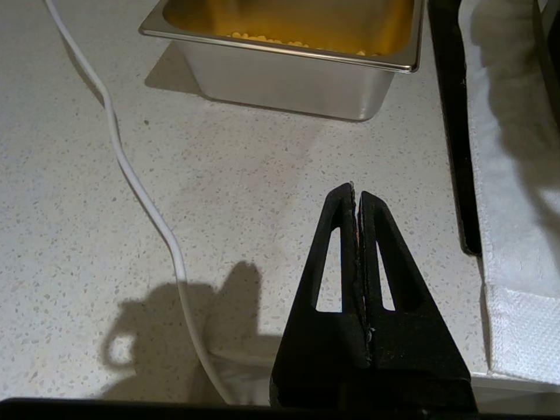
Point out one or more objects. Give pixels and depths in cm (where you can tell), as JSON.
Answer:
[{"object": "white towel", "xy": [553, 263], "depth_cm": 30.1}, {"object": "white cable", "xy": [144, 199]}]

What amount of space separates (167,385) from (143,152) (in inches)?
8.66

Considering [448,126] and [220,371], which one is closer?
[220,371]

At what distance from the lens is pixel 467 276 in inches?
12.02

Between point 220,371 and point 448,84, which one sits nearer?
point 220,371

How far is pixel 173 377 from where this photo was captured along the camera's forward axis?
10.60 inches

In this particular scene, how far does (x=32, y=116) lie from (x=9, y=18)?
0.197 m

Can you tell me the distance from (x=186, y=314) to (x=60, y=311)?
0.096 m

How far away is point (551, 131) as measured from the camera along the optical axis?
0.381m

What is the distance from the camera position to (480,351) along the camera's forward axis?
0.271 m

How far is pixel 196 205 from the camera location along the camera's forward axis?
349 millimetres

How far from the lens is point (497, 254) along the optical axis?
0.309 m

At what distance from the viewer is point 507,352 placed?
0.266 m

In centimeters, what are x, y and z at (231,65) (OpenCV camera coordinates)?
(-4.4, -13.6, 36.5)

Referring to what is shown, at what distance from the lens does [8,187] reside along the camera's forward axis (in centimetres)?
36.6

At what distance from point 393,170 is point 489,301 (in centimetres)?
15.1

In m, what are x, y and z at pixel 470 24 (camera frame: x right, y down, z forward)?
(0.262, -0.256, 0.499)

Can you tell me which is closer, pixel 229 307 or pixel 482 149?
pixel 229 307
